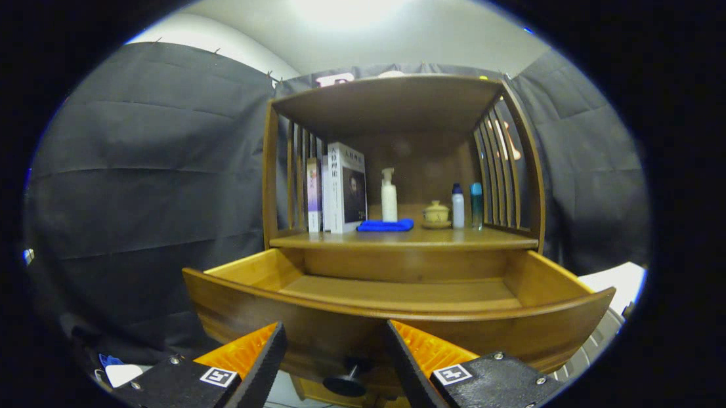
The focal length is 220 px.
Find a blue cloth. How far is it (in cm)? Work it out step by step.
Pixel: (378, 226)
Opposite edges: (360, 224), (413, 224)
Size in pixels = 413 - 360 = 53 px
Real size ~ 14.5 cm
Depth = focal length * real size / size in pixels = 220 * 14.5 / 53 = 60.2 cm
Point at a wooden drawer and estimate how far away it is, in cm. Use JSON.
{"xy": [495, 300], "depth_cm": 29.9}
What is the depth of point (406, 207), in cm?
69.2
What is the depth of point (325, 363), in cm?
17.9
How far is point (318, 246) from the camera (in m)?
0.40
